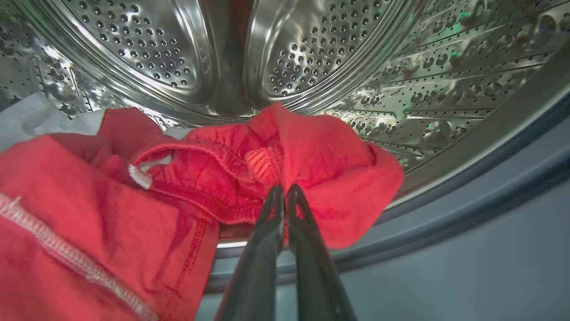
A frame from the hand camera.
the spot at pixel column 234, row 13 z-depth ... 26.4 centimeters
